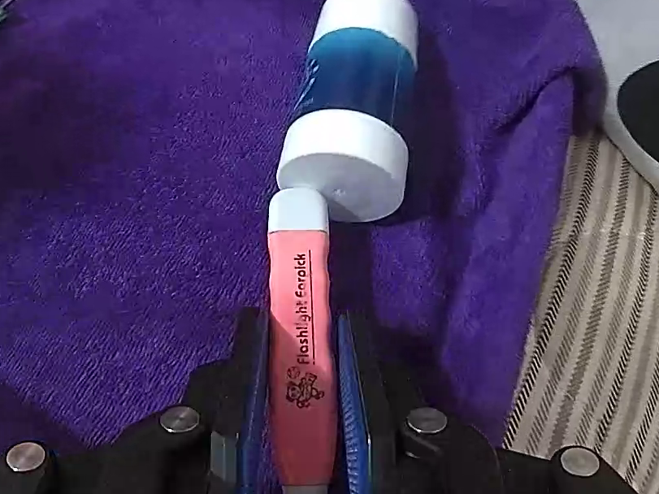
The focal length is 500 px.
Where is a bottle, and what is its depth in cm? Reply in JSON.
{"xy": [344, 147], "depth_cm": 12.6}
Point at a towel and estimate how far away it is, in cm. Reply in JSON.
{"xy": [42, 205], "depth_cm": 15.2}
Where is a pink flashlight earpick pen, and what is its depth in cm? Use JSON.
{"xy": [304, 396], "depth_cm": 11.1}
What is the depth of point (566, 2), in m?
0.15
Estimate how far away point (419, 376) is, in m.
0.12
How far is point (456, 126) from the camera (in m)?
0.17
